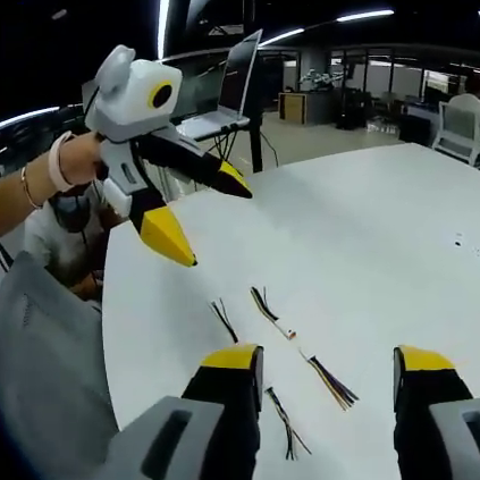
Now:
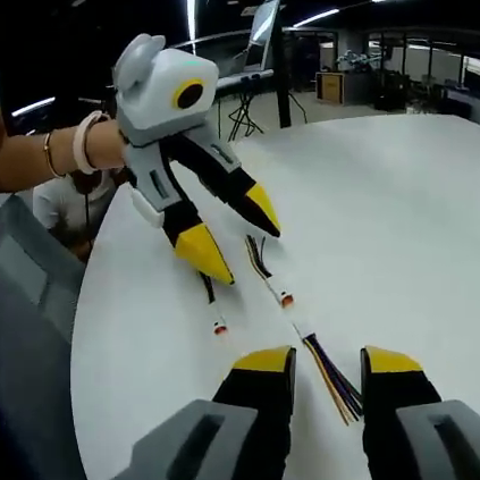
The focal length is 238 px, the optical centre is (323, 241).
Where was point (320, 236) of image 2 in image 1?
[307, 283]
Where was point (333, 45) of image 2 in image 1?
[296, 64]
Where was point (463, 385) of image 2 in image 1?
hidden
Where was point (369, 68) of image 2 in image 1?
[331, 87]
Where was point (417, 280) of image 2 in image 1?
[381, 312]
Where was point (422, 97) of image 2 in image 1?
[383, 113]
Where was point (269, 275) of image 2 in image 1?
[276, 318]
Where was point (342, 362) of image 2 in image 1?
[336, 373]
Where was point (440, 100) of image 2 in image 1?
[400, 116]
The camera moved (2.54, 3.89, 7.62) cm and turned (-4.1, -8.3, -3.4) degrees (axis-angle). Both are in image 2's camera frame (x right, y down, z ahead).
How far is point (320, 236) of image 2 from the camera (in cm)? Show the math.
Same point in image 1: (307, 283)
Lens distortion: small
With the camera's turn undone = (307, 283) rotated by (4.1, 8.3, 3.4) degrees = (340, 266)
Disparity in y = 266 - 236 = 30 px
Pixels from centre = 266 - 241 = 25 px
Depth = (focal length · move down - pixels from centre · move ahead) / disparity = (238 · 3.89 - 25 · 7.62) / 30 = (925.82 - 190.5) / 30 = 735.32 / 30 = 24.5 cm
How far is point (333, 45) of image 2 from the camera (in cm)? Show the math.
Same point in image 1: (296, 64)
Lens distortion: too large to triangulate
Depth ≈ 403.9 cm
